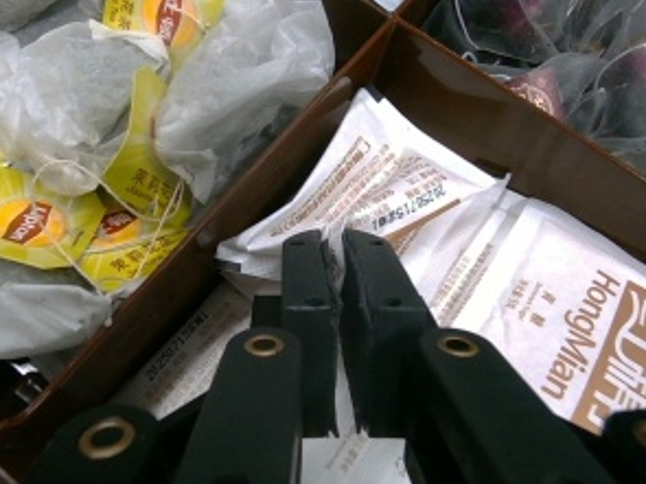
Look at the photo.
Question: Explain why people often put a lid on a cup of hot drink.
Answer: A lid helps keep the drink warm and prevents spills.

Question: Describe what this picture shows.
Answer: A black gripper is holding a white paper packet in a brown divided box, with tea bags with yellow tags in the compartment on the left.

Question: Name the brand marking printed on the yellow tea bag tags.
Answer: Lipton

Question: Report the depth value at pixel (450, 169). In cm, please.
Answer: ~11 cm

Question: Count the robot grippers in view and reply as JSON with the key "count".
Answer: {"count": 1}

